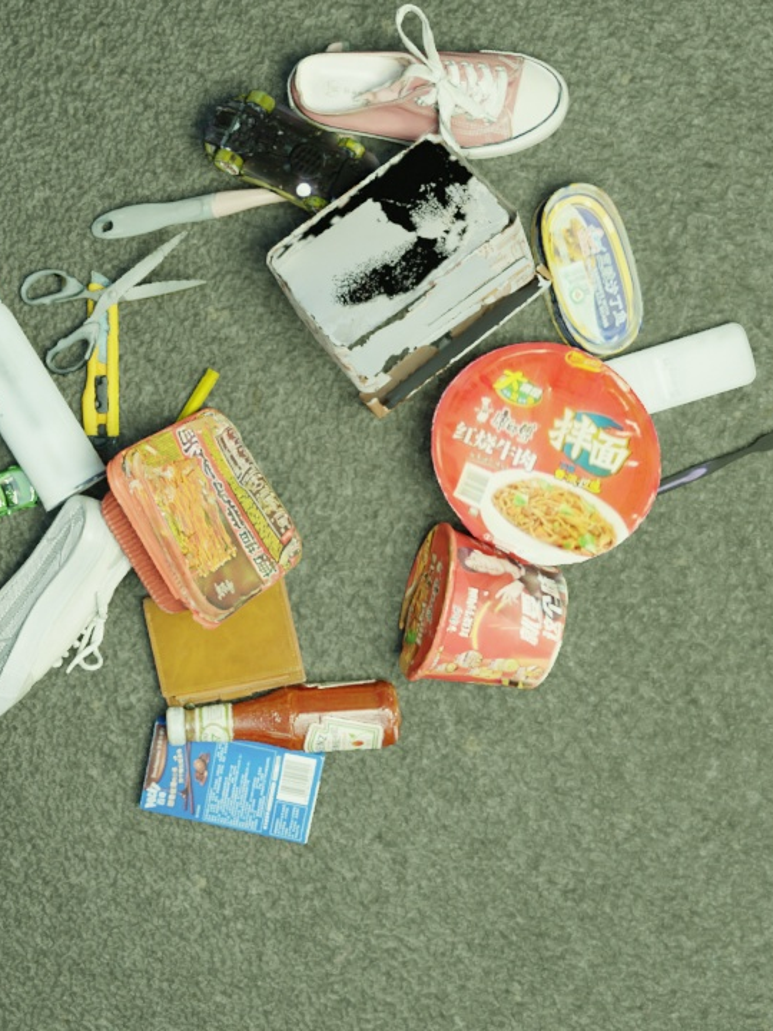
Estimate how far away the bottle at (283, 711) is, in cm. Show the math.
Edge pixels: (165, 727), (400, 712)
True size parallel to the image plane ≈ 21.0 cm
Size in the image = √((400 - 165)² + (727 - 712)²) = 235 px
Focal length ≈ 1310 px
Depth = focal length × true size / size in the image = 1310 × 21.0 / 235 = 117.1 cm
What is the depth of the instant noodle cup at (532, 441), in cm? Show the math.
Edge pixels: (430, 454), (661, 454)
True size parallel to the image plane ≈ 19.5 cm
Size in the image = 661 - 430 = 231 px
Depth = focal length × true size / size in the image = 1310 × 19.5 / 231 = 110.6 cm
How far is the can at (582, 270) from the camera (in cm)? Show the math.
Edge pixels: (569, 183), (608, 357)
True size parallel to the image plane ≈ 15.2 cm
Size in the image = √((608 - 569)² + (357 - 183)²) = 178 px
Depth = focal length × true size / size in the image = 1310 × 15.2 / 178 = 111.9 cm
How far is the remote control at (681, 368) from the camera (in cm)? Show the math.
Edge pixels: (628, 385), (751, 347)
True size parallel to the image plane ≈ 11.1 cm
Size in the image = √((751 - 628)² + (385 - 347)²) = 129 px
Depth = focal length × true size / size in the image = 1310 × 11.1 / 129 = 112.7 cm
